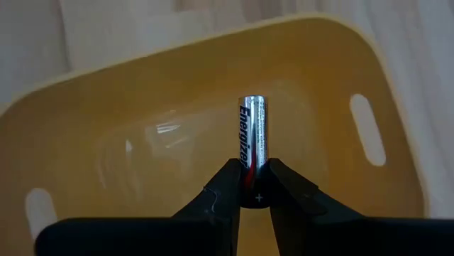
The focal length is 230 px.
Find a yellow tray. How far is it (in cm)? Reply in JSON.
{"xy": [118, 138], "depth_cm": 13.9}
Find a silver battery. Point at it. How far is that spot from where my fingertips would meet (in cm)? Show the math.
Where the fingertips would meet: pixel (251, 169), depth ≈ 10.9 cm
Silver battery: pixel (252, 103), depth ≈ 9.8 cm
Ahead = object depth - fingertip depth = 9.8 - 10.9 = -1.1 cm
Right of the fingertips ≈ 0.0 cm
Down from the fingertips ≈ -3.0 cm
Distance = √(ahead² + right² + down²) = √((-1.1)² + 0.0² + (-3.0)²) = 3.2 cm
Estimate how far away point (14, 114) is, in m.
0.09
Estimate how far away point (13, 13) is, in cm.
14.3
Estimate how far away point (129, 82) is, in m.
0.10
